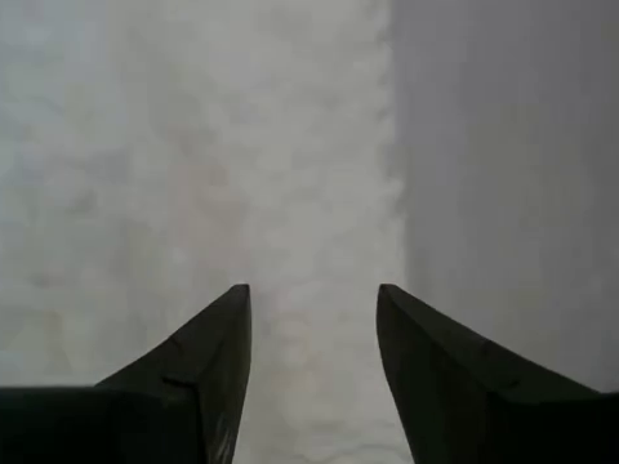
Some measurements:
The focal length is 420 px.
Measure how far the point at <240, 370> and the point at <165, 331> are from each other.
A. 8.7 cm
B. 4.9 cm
A
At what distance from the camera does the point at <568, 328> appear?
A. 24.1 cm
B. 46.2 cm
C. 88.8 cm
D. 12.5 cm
A
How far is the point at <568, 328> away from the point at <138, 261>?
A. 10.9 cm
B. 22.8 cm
B
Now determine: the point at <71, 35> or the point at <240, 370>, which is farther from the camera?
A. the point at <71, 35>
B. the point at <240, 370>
A
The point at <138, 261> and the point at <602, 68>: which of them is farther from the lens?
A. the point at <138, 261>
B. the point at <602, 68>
B
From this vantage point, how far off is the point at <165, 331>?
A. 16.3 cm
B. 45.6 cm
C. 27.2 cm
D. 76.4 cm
A
